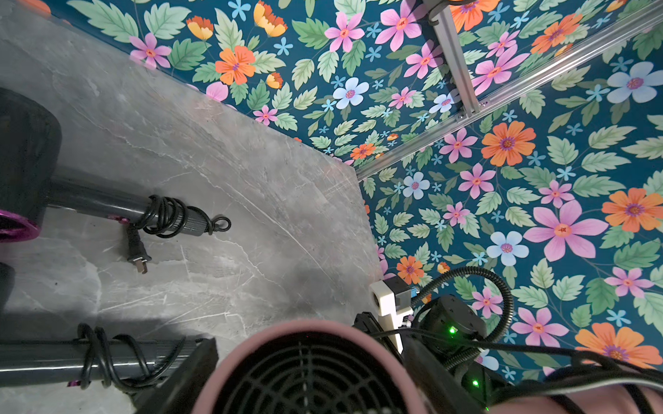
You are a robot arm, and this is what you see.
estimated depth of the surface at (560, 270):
64 cm
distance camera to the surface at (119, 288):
27 cm
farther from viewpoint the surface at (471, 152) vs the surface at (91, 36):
the surface at (471, 152)
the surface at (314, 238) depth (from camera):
59 cm
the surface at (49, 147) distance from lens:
22 cm
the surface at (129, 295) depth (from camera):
27 cm
